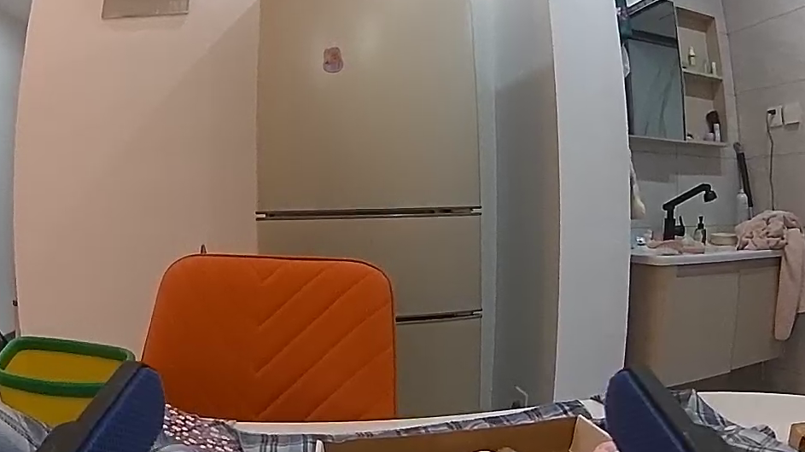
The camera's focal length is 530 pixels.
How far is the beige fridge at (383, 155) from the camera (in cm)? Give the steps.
Physical size ≈ 51.5 cm
Edge pixels: (258, 157), (477, 154)
Size in pixels = √((477 - 258)² + (157 - 154)²) = 219 px
Distance = focal length × physical size / size in pixels = 530 × 51.5 / 219 = 124.6 cm
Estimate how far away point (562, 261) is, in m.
1.36
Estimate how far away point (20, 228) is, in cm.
151.8
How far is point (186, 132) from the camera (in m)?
1.61
